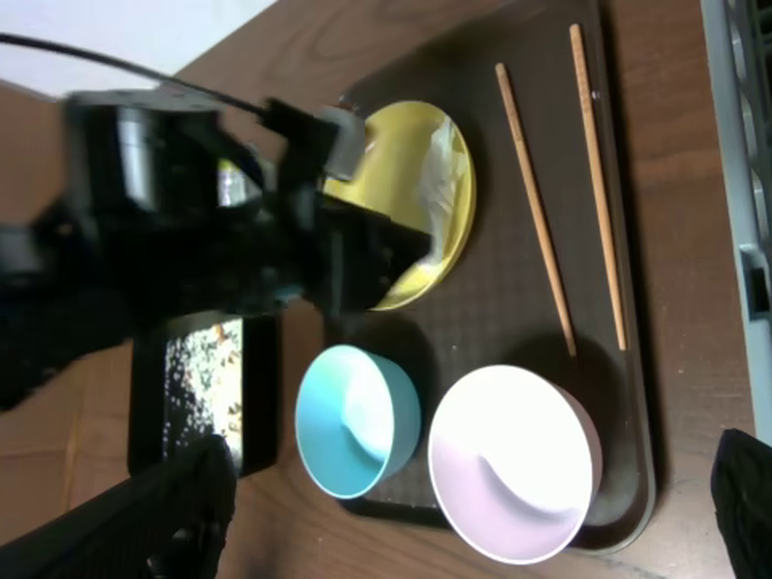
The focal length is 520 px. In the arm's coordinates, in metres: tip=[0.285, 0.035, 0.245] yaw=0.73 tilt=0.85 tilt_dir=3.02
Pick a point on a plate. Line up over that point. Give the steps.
Plate: pixel (396, 168)
Where the gripper would land: (733, 410)
Error right in the image ≈ -0.259 m
Error up in the image ≈ 0.204 m
Image right, in the arm's axes = (cos(yaw), sin(yaw)) = (cos(0.73), sin(0.73)) = (0.745, 0.667)
Image up, in the arm's axes = (-sin(yaw), cos(yaw)) = (-0.667, 0.745)
Move = error right × image right + error up × image up = -0.259 × (0.745, 0.667) + 0.204 × (-0.667, 0.745) = (-0.329, -0.021) m
New position = tip + move = (0.285, 0.035) + (-0.329, -0.021) = (-0.044, 0.014) m
Length of the move = √((-0.329)² + (-0.021)²) = 0.330 m
Lined up before moving (within 0.02 m)? 0.330 ≥ 0.02, so no
